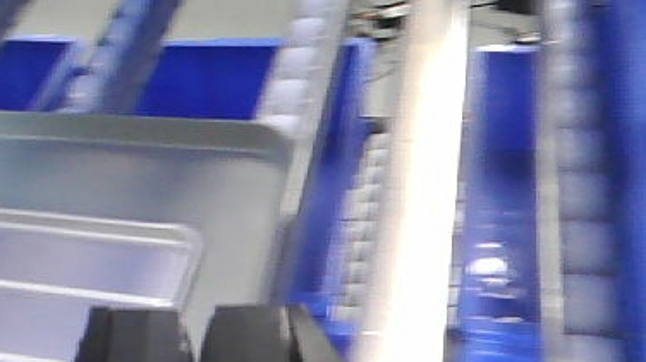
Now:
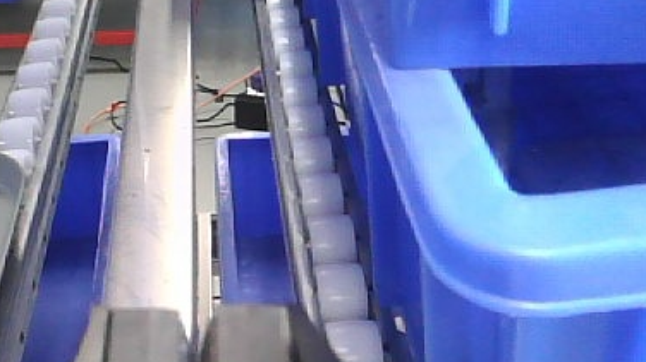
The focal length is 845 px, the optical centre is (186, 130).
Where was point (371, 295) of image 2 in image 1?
[625, 316]
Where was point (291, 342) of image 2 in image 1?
on the gripper
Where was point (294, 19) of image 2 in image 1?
out of view
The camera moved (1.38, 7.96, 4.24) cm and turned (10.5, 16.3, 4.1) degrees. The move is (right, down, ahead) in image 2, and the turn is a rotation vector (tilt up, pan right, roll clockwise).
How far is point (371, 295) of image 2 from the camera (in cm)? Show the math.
Same point in image 1: (625, 316)
Lens distortion: small
Corrected for the turn = (625, 316) rotated by (-10.5, -16.3, -4.1) degrees = (383, 437)
Shift in y = 437 - 295 = 142 px
Pixels from centre = 437 - 130 = 307 px
Depth = (focal length · move down - pixels from centre · move ahead) / shift = (845 · 7.96 - 307 · 4.24) / 142 = (6726.2 - 1301.68) / 142 = 5424.52 / 142 = 38.2 cm
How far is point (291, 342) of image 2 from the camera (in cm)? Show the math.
Same point in image 1: it moves with the camera, so can't triangulate
Depth by eye ≈ 10.3 cm
